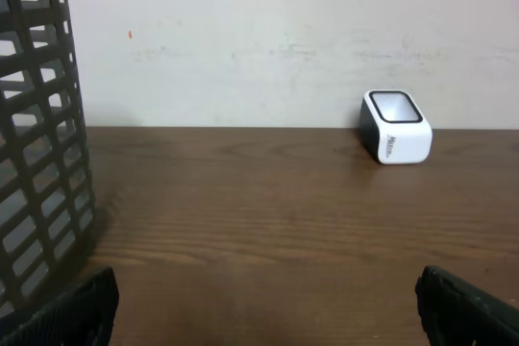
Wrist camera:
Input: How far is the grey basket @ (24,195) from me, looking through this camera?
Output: Approx. 211mm.
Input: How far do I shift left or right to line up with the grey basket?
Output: Left by 163mm.
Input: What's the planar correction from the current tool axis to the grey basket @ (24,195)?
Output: Left by 163mm, down by 34mm.
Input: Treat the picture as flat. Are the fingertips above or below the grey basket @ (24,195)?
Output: Below.
